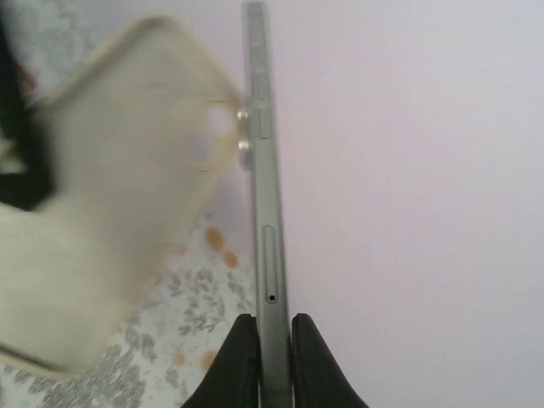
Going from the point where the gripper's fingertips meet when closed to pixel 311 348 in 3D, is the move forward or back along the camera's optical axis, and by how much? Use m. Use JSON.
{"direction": "back", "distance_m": 0.023}

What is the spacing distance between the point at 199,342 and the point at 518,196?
0.407 meters

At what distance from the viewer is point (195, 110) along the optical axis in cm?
18.3

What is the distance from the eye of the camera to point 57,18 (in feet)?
1.665

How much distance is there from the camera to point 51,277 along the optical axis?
0.497 feet

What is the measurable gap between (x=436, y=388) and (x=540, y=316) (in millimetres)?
181

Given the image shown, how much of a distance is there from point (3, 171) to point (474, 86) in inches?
16.17

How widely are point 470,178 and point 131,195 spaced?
376 millimetres

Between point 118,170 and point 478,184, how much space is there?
387 millimetres

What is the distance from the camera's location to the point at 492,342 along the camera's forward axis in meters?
0.459

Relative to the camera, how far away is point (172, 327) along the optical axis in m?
0.434

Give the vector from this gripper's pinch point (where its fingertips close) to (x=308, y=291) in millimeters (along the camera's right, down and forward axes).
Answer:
(54, 99, 462)

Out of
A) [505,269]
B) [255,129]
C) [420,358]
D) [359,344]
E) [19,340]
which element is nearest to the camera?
[255,129]

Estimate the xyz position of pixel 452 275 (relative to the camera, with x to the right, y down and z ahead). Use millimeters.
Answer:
(226, 90, 454)

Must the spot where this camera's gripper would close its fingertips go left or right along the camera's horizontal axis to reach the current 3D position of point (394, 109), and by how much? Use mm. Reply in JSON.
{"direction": "right", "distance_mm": 139}

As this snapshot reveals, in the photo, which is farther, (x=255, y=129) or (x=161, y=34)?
(x=161, y=34)

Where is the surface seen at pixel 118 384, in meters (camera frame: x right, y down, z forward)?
(-0.153, 0.180, 0.359)

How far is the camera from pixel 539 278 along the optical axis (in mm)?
411

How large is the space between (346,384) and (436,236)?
43.0 centimetres

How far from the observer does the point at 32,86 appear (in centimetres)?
43.2

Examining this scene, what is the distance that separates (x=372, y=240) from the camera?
48.5 centimetres

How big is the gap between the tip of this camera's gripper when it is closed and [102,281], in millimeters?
105

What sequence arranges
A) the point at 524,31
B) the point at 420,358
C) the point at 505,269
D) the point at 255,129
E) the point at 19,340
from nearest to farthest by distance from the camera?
the point at 255,129
the point at 19,340
the point at 524,31
the point at 505,269
the point at 420,358

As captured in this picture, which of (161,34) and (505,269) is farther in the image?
(505,269)

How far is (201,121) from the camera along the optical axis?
187mm

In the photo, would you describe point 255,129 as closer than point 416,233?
Yes

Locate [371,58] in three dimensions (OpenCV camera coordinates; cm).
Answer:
(11.3, -16.5, 41.2)
